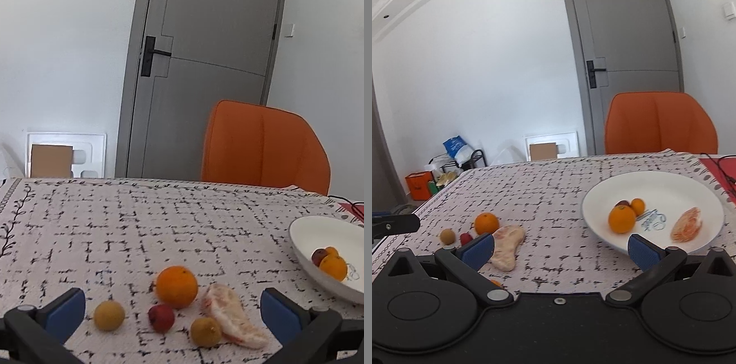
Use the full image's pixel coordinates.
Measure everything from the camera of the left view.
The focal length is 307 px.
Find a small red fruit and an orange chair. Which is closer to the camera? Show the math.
Small red fruit: at (161, 318), depth ≈ 25.2 cm
Orange chair: at (264, 147), depth ≈ 90.8 cm
Comparison: 25.2 < 90.8
Closer: small red fruit
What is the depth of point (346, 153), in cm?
114.5
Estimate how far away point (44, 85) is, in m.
1.439
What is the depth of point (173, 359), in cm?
22.9
